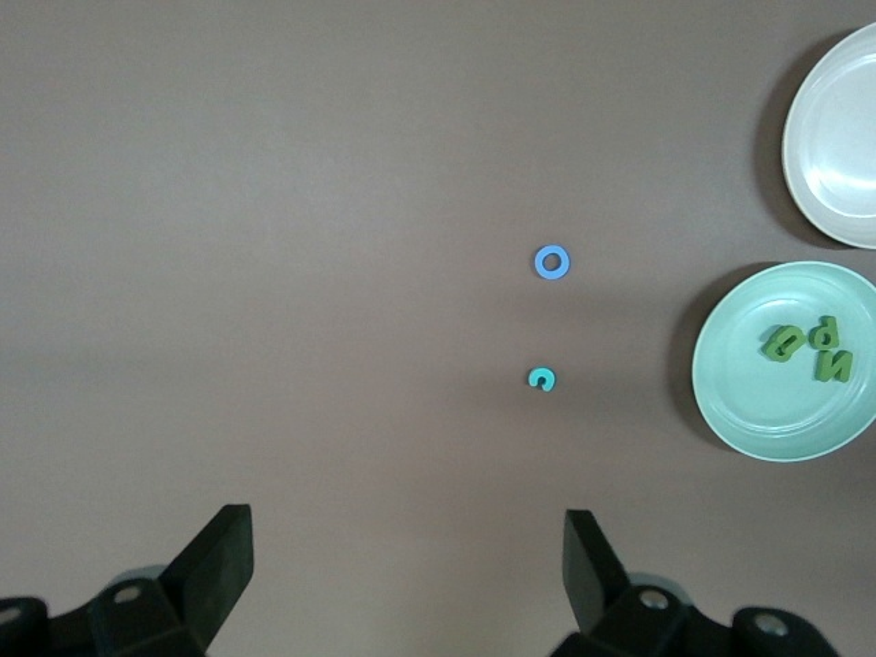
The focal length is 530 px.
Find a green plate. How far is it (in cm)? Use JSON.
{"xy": [768, 407], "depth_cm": 53.1}
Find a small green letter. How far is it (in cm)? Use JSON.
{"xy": [823, 336], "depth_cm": 51.4}
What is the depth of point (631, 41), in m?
0.48
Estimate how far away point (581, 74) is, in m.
0.48
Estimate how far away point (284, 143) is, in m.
0.50
